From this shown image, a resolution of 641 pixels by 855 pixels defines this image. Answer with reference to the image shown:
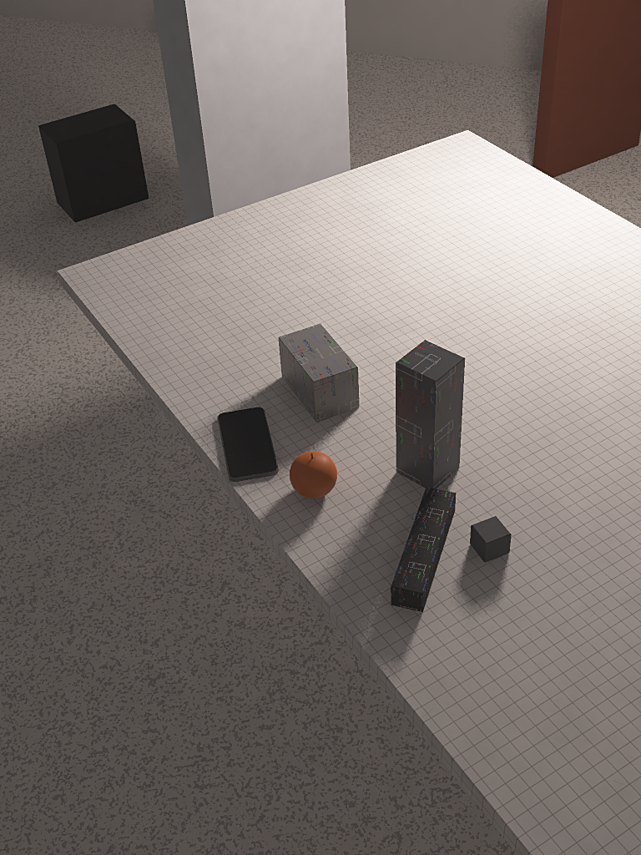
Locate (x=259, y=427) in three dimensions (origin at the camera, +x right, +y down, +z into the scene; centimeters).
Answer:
(-9.5, 0.1, 160.1)

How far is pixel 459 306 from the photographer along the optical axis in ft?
6.02

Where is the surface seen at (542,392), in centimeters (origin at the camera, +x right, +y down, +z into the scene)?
(35.3, -5.6, 164.5)

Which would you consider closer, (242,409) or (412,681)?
(412,681)

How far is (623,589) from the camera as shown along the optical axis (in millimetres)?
1339

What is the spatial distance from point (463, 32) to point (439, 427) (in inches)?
124.58

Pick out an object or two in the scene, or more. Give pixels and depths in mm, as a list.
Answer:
- box (428, 414): 1401 mm

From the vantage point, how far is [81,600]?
218.4cm

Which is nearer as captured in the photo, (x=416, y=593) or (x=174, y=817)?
(x=416, y=593)

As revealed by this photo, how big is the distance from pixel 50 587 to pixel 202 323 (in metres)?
0.75

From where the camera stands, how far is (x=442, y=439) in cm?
144.1

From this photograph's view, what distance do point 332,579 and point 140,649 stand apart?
0.84 meters

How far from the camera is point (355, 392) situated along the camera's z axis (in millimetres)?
1615

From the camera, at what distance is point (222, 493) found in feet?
7.90

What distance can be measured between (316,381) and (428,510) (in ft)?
0.93

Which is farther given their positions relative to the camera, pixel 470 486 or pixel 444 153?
pixel 444 153

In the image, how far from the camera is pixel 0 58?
176.90 inches

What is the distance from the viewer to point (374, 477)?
1.52m
